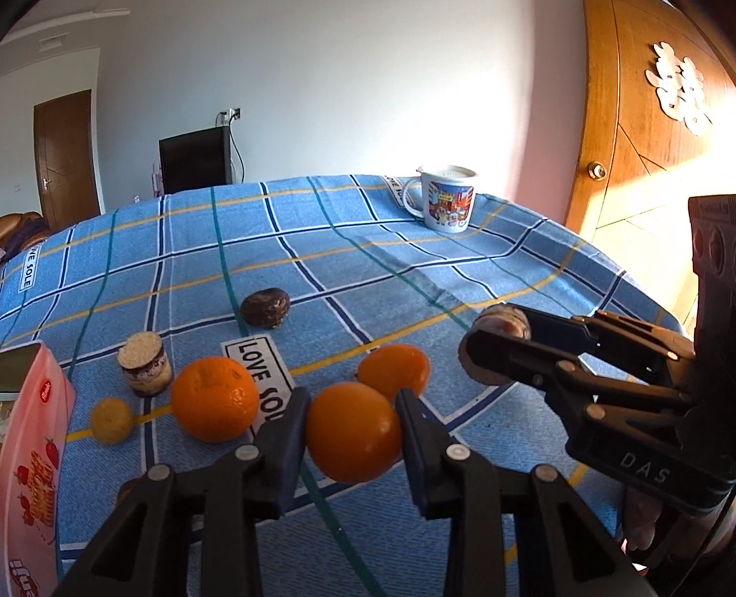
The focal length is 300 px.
(1) What distance is the spot at (404, 546) from the camera at in mm?
Solution: Close to 95 mm.
(2) From this vantage point, how far off is the spot at (477, 375) in mm?
Solution: Maybe 140 mm.
(3) What's the distance between the spot at (381, 78) and the spot at (476, 344) in mm?
Solution: Looks like 1309 mm.
(4) What's the camera depth reading for the spot at (381, 78) in mm?
Solution: Roughly 1021 mm from the viewpoint.
(5) Could you figure out which of the spot at (391, 393) and the spot at (427, 235) is farther away?
Solution: It's the spot at (427, 235).
(6) Quick one: depth of the spot at (231, 367) in mm?
Solution: About 137 mm from the camera.
(7) Give me the range from the camera to the spot at (476, 344). I need it in mm.
Solution: 131 mm, roughly.
